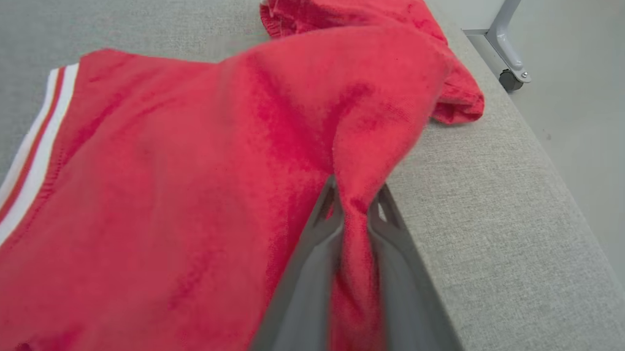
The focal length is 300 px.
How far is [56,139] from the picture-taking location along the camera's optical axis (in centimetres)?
17.0

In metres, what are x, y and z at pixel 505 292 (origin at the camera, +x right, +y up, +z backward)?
(0.111, -0.068, -0.166)

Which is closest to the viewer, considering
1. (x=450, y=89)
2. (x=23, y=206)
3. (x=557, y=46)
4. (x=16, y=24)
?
(x=23, y=206)

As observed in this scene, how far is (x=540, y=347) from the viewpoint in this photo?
15.3 cm

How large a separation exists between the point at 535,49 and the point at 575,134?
36.0 centimetres

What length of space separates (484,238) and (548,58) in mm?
1129

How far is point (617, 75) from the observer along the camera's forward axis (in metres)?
0.92

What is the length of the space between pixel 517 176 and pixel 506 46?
0.78 m

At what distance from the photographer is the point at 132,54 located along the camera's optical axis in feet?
0.64

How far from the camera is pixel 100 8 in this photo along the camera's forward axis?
0.26 meters

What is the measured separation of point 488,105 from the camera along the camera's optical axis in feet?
0.78

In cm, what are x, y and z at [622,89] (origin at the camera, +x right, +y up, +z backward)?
(105.7, 29.0, -88.4)

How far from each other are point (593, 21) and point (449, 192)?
1526 mm

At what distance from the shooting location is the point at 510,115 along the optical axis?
0.770 feet

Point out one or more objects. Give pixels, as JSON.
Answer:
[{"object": "caster", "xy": [511, 81]}]

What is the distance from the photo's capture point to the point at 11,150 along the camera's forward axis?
0.599 feet

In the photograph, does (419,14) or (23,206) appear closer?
(23,206)

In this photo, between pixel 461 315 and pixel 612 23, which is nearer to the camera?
pixel 461 315
